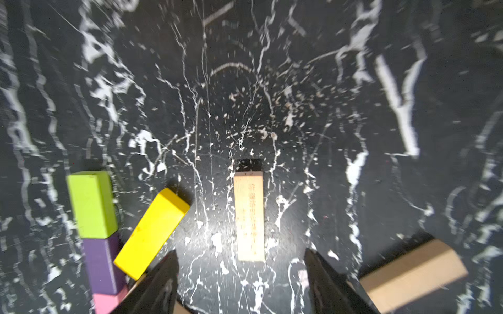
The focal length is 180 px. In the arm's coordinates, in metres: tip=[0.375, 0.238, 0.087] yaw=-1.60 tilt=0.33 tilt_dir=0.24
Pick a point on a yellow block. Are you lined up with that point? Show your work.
Yellow block: at (163, 216)
Spot straight below the gripper: (251, 213)
Gap right in the image ≈ -0.077 m
Gap up in the image ≈ -0.005 m
Image right, in the arm's axes = (cos(yaw), sin(yaw)) = (cos(-1.60), sin(-1.60)) = (-0.029, -1.000)
Image up, in the arm's axes = (-sin(yaw), cos(yaw)) = (1.000, -0.029)
Move = gap right × image right + gap up × image up = -0.077 × (-0.029, -1.000) + (-0.005) × (1.000, -0.029) = (-0.003, 0.077) m
Goal = tip + move = (0.375, 0.238) + (-0.003, 0.077) = (0.372, 0.315) m
Distance to move = √((-0.003)² + 0.077²) = 0.077 m
Lined up (within 0.02 m)? 0.077 ≥ 0.02, so no
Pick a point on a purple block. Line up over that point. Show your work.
Purple block: at (107, 278)
Spot straight below the gripper: (251, 213)
Gap right in the image ≈ -0.141 m
Gap up in the image ≈ -0.072 m
Image right, in the arm's axes = (cos(yaw), sin(yaw)) = (cos(-1.60), sin(-1.60)) = (-0.029, -1.000)
Image up, in the arm's axes = (-sin(yaw), cos(yaw)) = (1.000, -0.029)
Move = gap right × image right + gap up × image up = -0.141 × (-0.029, -1.000) + (-0.072) × (1.000, -0.029) = (-0.068, 0.143) m
Goal = tip + move = (0.375, 0.238) + (-0.068, 0.143) = (0.307, 0.381) m
Distance to move = √((-0.068)² + 0.143²) = 0.158 m
Lined up already (within 0.02 m)? 0.158 ≥ 0.02, so no
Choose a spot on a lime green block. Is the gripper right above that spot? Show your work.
Lime green block: at (89, 186)
Spot straight below the gripper: (251, 213)
Gap right in the image ≈ -0.145 m
Gap up in the image ≈ 0.017 m
Image right, in the arm's axes = (cos(yaw), sin(yaw)) = (cos(-1.60), sin(-1.60)) = (-0.029, -1.000)
Image up, in the arm's axes = (-sin(yaw), cos(yaw)) = (1.000, -0.029)
Move = gap right × image right + gap up × image up = -0.145 × (-0.029, -1.000) + 0.017 × (1.000, -0.029) = (0.021, 0.145) m
Goal = tip + move = (0.375, 0.238) + (0.021, 0.145) = (0.396, 0.383) m
Distance to move = √(0.021² + 0.145²) = 0.147 m
Lined up (within 0.02 m)? 0.147 ≥ 0.02, so no
